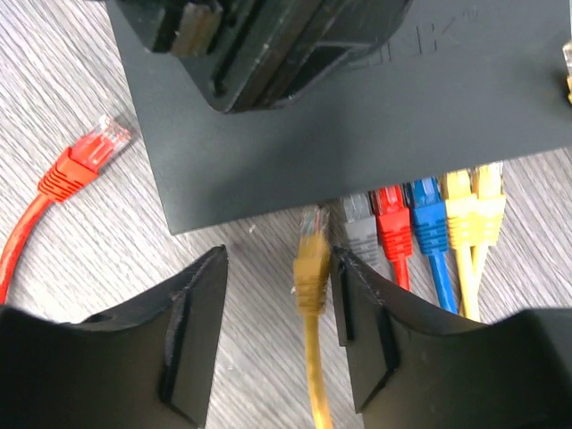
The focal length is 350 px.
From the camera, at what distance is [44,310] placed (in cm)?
15.9

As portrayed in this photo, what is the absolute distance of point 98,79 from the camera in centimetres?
14.3

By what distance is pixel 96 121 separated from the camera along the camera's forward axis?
146mm

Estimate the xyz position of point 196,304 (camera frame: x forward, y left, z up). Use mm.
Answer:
(97, 25, -25)

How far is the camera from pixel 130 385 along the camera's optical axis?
6.1 centimetres

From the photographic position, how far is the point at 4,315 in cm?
3.7

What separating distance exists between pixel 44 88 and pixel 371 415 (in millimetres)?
168

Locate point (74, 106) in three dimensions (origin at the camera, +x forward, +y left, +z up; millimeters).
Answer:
(144, 88, 45)

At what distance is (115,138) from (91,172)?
0.018 m

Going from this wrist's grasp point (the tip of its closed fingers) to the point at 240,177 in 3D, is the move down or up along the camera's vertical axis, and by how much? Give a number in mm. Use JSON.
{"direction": "up", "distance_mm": 31}

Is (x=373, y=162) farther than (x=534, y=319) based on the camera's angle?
Yes

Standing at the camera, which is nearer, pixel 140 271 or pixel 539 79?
pixel 539 79

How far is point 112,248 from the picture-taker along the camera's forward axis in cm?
15.5

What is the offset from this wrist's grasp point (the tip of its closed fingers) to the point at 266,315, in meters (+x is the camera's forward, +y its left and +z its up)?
(0.015, 0.007, -0.030)

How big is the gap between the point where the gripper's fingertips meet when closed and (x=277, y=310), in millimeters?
31

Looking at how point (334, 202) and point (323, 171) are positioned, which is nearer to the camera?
point (323, 171)

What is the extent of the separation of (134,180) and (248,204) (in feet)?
0.193

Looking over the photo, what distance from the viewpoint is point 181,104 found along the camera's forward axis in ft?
0.382

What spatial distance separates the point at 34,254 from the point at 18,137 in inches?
2.01

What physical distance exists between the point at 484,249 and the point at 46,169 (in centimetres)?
19.2

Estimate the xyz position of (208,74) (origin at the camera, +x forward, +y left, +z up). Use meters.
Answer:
(0.064, 0.015, 0.026)

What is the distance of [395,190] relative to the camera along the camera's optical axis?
0.136 meters

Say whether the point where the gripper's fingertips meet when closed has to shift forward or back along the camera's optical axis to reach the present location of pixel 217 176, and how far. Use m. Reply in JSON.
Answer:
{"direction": "back", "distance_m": 0.027}

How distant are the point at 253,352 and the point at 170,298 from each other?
9.2cm

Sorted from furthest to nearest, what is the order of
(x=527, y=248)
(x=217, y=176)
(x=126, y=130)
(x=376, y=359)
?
(x=527, y=248) → (x=126, y=130) → (x=217, y=176) → (x=376, y=359)

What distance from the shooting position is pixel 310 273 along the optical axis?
5.48 inches

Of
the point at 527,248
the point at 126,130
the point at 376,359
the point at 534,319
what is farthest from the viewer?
the point at 527,248
